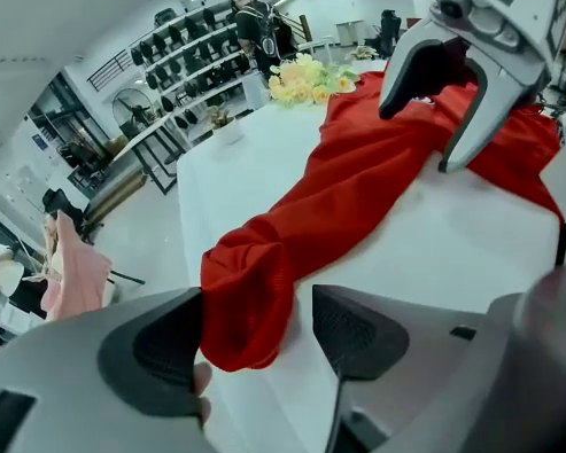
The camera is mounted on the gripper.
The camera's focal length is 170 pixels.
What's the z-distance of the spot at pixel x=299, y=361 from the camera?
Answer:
0.113 metres
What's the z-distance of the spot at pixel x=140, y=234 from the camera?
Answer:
1.629 metres
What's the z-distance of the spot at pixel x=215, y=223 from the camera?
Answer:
0.216 metres
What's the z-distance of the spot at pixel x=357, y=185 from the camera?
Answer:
0.148 metres
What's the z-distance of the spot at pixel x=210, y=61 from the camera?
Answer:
1.707 metres
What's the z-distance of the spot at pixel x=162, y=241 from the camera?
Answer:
1.466 metres
